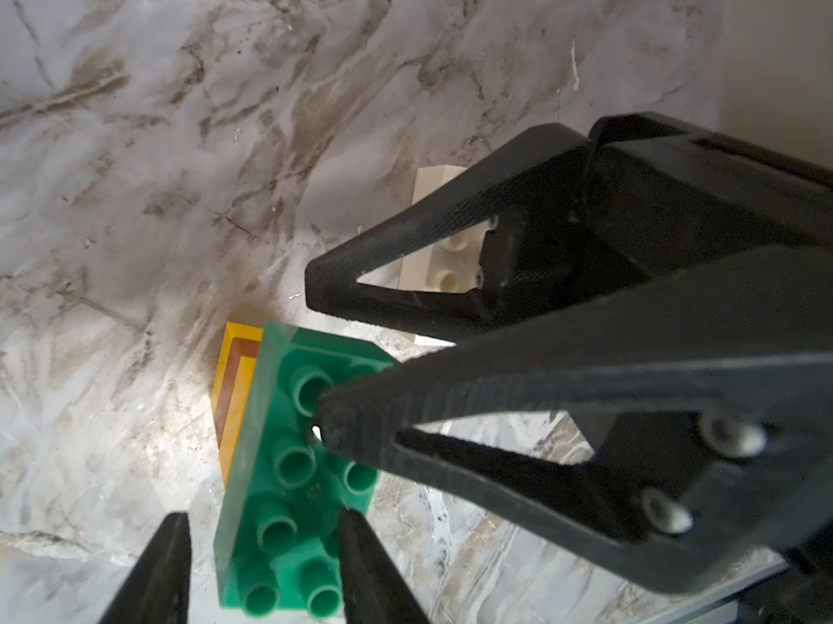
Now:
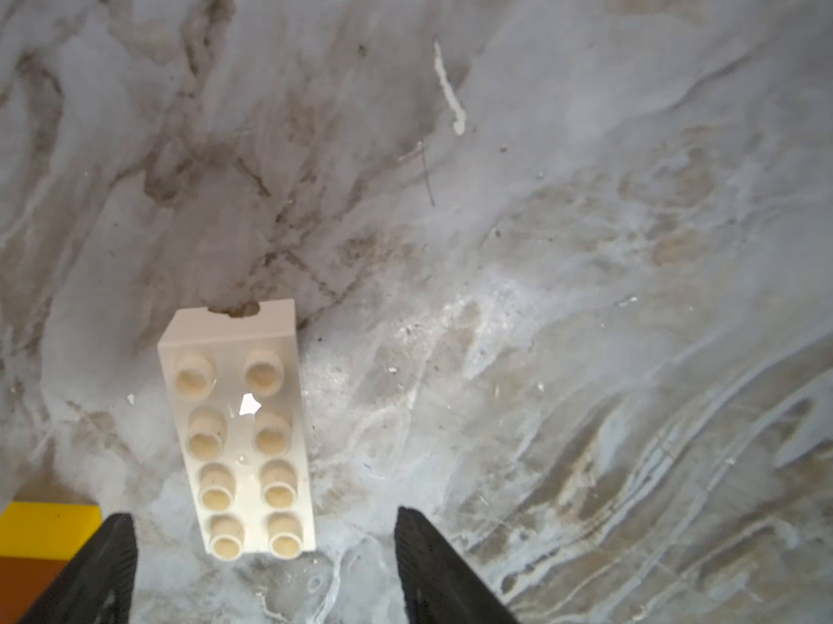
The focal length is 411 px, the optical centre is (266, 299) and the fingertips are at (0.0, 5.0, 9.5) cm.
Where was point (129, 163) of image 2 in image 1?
[414, 56]
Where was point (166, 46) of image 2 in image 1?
out of view
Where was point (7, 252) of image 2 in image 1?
[315, 96]
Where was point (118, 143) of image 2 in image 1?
[411, 42]
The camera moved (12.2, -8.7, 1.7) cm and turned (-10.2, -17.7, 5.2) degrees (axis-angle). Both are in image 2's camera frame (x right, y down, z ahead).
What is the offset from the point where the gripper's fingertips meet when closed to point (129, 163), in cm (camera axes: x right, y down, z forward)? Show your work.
Match in image 1: (414, 56)
Lens distortion: small
Without the rotation = (414, 56) rotated by (10.2, 17.7, -5.2) degrees = (585, -145)
Parallax in x = 585 − 129 = 456 px
Pixels from centre = 585 − 266 = 319 px
Depth = (focal length × move right − pixels from centre × move ahead) ÷ parallax = (411 × 12.2 − 319 × 1.7) ÷ 456 = (5014.2 − 542.3) ÷ 456 = 4471.9 ÷ 456 = 9.8 cm
Right of the camera = (x − centre x) × depth ÷ focal length = (129 − 266) × 9.8 ÷ 411 = -3.3 cm
Down from the camera = (y − centre y) × depth ÷ focal length = (163 − 299) × 9.8 ÷ 411 = -3.2 cm
Offset = (right, down, depth) − fingertips = (-3.3, -3.2, 9.8) − (0.0, 5.0, 9.5) = (-3.3, -8.2, 0.3) cm
Between the fingers? no
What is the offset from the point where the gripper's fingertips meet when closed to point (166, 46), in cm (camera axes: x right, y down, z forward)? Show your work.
Match in image 1: out of view, so can't triangulate
Depth ≈ 8.8 cm
Right of the camera ≈ -2.2 cm
Down from the camera ≈ -5.1 cm
Offset = (right, down, depth) − fingertips = (-2.2, -5.1, 8.8) − (0.0, 5.0, 9.5) = (-2.2, -10.1, -0.7) cm
Between the fingers? no
